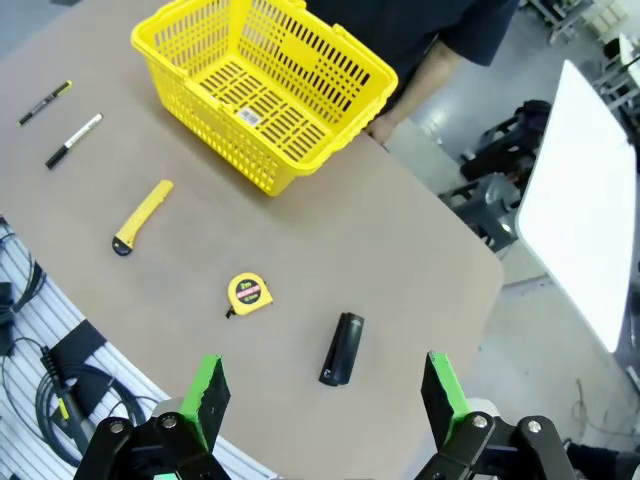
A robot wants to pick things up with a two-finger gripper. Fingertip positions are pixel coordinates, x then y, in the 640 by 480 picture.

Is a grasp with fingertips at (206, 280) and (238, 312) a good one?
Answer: No

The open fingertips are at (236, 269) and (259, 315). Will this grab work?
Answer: Yes

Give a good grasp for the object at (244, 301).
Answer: [[228, 276], [270, 310]]

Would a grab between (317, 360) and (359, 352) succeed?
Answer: Yes

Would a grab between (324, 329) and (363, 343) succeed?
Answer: Yes

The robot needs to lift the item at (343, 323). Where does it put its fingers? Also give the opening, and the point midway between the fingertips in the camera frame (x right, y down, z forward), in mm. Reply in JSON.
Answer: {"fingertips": [[319, 349], [360, 353]], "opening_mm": 70, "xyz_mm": [33, 161, 565]}

